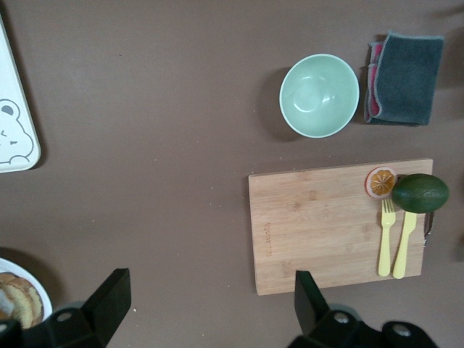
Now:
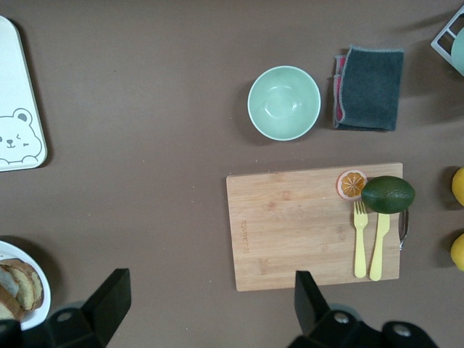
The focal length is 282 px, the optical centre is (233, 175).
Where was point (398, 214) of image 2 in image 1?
[425, 212]
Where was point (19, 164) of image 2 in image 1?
[7, 165]
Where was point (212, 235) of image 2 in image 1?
[231, 239]
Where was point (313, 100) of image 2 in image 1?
[349, 93]
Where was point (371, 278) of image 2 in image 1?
[394, 276]
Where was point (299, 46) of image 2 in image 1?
[331, 30]
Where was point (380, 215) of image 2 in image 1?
[407, 213]
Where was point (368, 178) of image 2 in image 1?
[398, 176]
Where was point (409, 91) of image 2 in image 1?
[446, 83]
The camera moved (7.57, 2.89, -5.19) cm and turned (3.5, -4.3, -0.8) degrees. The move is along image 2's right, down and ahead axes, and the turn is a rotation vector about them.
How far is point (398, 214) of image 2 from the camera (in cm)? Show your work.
Same point in image 1: (425, 212)
Lens distortion: small
Without the rotation = (425, 212) rotated by (-3.5, 4.3, 0.8) degrees = (459, 235)
Disparity in x = 459 − 398 = 61 px
Pixels from centre = 459 − 233 = 226 px
Depth = (focal length × move right − pixels from centre × move ahead) / disparity = (282 × 7.57 − 226 × (-5.19)) / 61 = (2134.74 − (-1172.94)) / 61 = 3307.68 / 61 = 54.2 cm
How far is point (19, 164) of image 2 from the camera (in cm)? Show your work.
Same point in image 1: (7, 165)
Lens distortion: small
Without the rotation = (7, 165) rotated by (-3.5, 4.3, 0.8) degrees = (40, 179)
Disparity in x = 40 − 19 = 21 px
Pixels from centre = 40 − 233 = -193 px
Depth = (focal length × move right − pixels from centre × move ahead) / disparity = (282 × 7.57 − (-193) × (-5.19)) / 21 = (2134.74 − 1001.67) / 21 = 1133.07 / 21 = 54.0 cm
